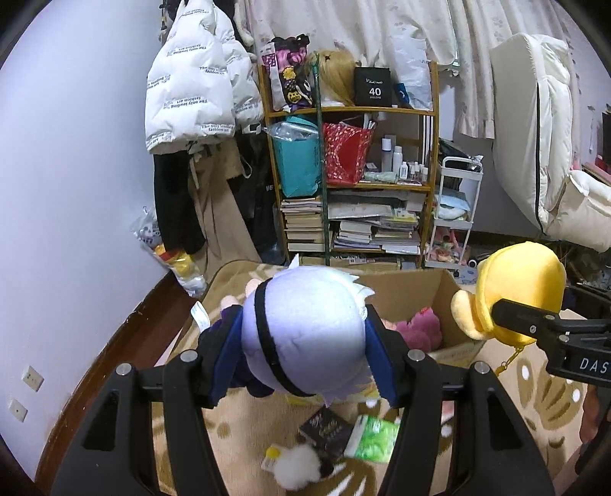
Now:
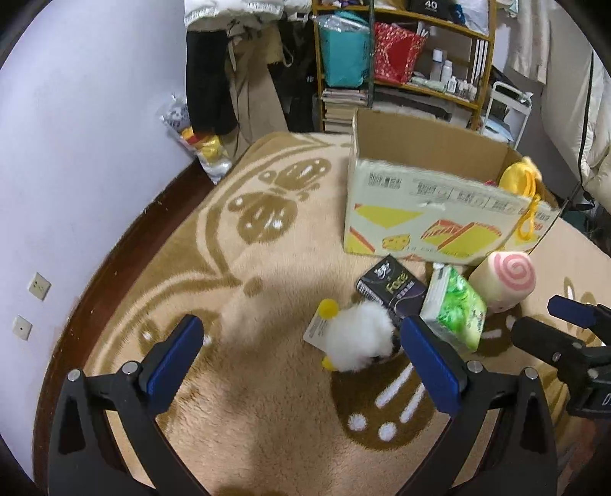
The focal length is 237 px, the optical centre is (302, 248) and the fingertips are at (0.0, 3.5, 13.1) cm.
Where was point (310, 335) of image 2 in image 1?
[266, 466]
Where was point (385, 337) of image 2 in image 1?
[313, 472]
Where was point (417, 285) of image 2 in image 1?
[345, 428]
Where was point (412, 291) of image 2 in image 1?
[340, 433]
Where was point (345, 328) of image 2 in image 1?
[285, 467]
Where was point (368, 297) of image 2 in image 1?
[305, 440]
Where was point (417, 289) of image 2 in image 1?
[344, 431]
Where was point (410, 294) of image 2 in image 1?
[338, 436]
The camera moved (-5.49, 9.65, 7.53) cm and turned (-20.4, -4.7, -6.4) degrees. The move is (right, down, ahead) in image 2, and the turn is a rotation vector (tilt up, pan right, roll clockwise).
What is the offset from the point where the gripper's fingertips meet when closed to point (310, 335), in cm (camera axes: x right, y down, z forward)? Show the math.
In image 1: (266, 466)
Lens distortion: too large to triangulate
Estimated depth: about 19.6 cm
Right of the camera: about 0.7 cm
Down from the camera: about 7.6 cm
Offset = (right, down, depth) - fingertips = (0.7, 7.6, 19.6) - (0.0, 3.5, 13.1) = (0.7, 4.1, 6.5) cm
Between the fingers? no
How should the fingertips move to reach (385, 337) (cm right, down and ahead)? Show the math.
In image 1: (313, 472)
Lens distortion: too large to triangulate
Estimated depth: about 15.7 cm
Right of the camera: about 6.1 cm
Down from the camera: about 6.5 cm
Offset = (right, down, depth) - fingertips = (6.1, 6.5, 15.7) - (0.0, 3.5, 13.1) = (6.1, 3.0, 2.6) cm
Between the fingers? no
